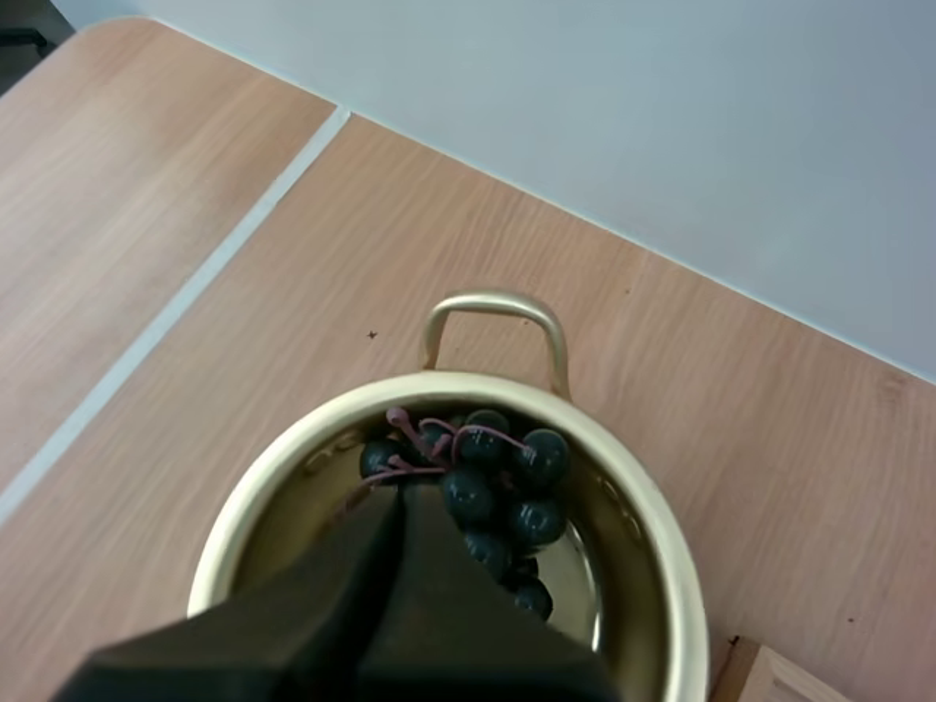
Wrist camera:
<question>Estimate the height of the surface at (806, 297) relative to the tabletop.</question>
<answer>1.9 centimeters</answer>
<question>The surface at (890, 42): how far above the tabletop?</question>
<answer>14.5 centimeters</answer>
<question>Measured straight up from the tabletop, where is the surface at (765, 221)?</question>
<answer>5.7 centimeters</answer>
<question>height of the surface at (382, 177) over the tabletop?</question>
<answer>0.0 centimeters</answer>
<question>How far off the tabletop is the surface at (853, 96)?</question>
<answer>12.6 centimeters</answer>
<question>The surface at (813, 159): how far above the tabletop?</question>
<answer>9.7 centimeters</answer>
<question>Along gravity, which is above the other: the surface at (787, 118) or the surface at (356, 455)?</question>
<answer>The surface at (787, 118)</answer>
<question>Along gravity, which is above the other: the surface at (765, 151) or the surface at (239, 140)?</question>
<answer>The surface at (765, 151)</answer>
